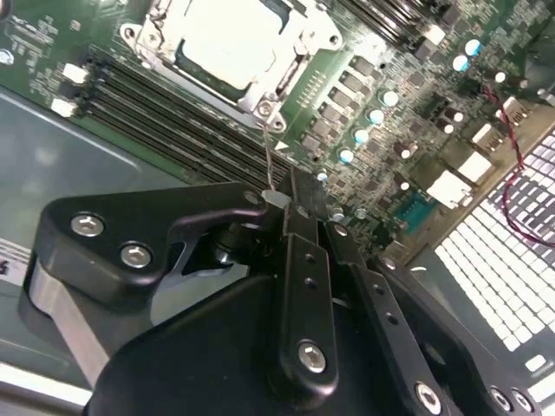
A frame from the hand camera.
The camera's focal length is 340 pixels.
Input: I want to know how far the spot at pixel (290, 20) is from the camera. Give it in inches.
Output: That's 7.0 inches.
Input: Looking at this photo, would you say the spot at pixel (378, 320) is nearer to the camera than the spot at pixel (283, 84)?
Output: Yes.
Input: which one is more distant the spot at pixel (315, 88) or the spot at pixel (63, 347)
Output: The spot at pixel (315, 88) is further.
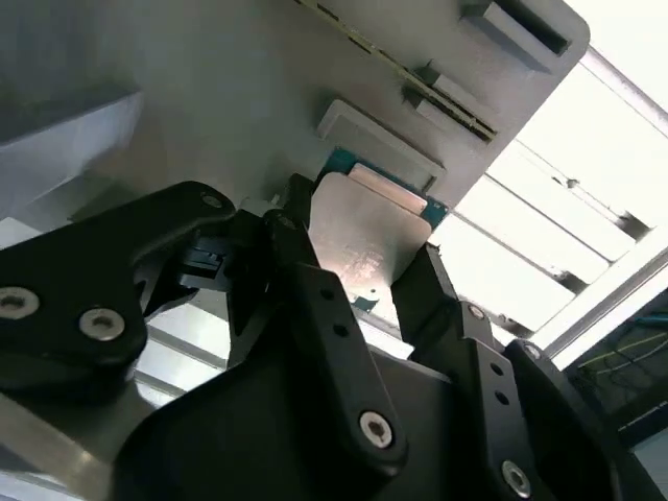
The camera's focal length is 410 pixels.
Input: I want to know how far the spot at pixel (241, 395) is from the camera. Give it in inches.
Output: That's 2.6 inches.
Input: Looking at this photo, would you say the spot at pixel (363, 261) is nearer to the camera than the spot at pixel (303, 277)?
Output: No.
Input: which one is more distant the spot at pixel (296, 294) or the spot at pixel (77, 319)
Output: The spot at pixel (296, 294) is further.
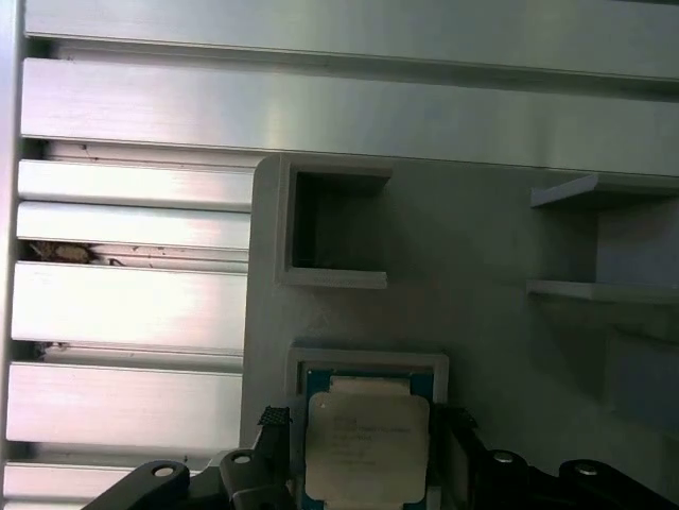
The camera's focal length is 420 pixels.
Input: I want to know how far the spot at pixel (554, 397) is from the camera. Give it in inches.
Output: That's 6.4 inches.
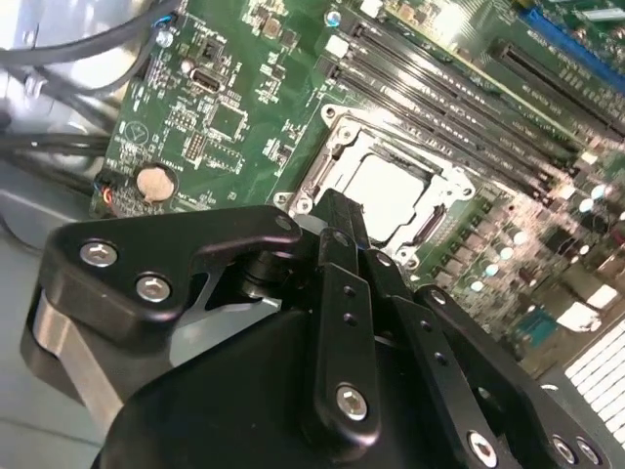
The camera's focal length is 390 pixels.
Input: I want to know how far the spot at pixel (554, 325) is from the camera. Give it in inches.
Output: That's 10.5 inches.
